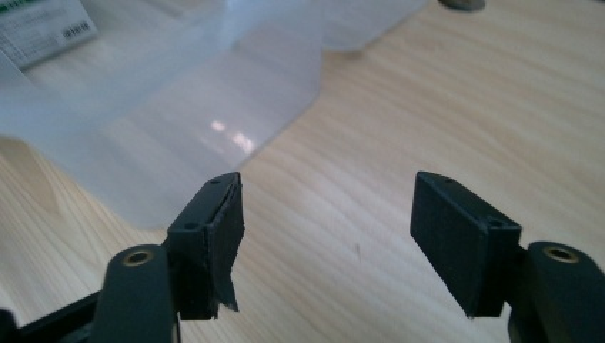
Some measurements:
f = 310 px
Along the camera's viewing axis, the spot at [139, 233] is 181mm out.
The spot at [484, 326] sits 152mm from the camera.
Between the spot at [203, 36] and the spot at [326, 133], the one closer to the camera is the spot at [326, 133].
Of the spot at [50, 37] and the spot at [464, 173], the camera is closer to the spot at [464, 173].
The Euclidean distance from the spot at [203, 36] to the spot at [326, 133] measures 162mm.
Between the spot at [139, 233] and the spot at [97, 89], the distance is 143mm.
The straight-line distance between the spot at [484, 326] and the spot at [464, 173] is 93mm.
